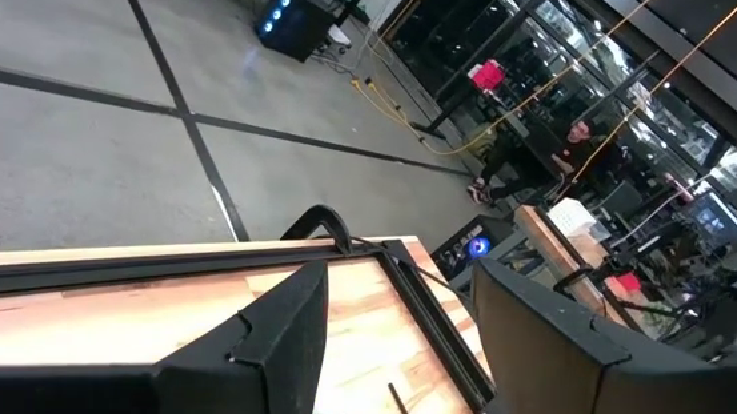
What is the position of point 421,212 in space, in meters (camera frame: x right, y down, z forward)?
(0.419, 0.042, 3.410)

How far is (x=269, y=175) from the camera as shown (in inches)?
92.68

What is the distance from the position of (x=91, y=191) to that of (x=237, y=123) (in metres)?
1.084

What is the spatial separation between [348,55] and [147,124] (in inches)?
134.70

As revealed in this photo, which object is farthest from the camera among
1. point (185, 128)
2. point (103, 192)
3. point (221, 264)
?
point (185, 128)

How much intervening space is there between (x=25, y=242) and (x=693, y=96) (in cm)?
507.9

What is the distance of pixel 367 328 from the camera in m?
0.639

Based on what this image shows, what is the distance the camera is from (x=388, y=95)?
5047 millimetres

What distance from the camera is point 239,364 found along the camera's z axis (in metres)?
0.057

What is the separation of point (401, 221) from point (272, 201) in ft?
3.683

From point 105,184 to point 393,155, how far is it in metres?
2.587

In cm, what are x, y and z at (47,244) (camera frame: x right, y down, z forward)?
(-96.6, 11.2, 128.3)

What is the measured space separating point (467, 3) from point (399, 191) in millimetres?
3098

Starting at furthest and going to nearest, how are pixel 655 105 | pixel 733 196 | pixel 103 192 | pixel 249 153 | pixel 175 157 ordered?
1. pixel 655 105
2. pixel 733 196
3. pixel 249 153
4. pixel 175 157
5. pixel 103 192

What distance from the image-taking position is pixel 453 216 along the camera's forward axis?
382.3 cm

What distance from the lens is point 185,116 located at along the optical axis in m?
2.201

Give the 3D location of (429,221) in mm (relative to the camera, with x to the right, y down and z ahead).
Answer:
(480, 115, 3393)

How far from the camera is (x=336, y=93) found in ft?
12.822

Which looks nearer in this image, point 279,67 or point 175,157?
point 175,157

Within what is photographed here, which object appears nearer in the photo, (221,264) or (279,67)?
(221,264)

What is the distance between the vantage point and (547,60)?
4651 millimetres

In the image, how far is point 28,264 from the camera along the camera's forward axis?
0.368 m

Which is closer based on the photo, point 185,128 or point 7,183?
point 7,183
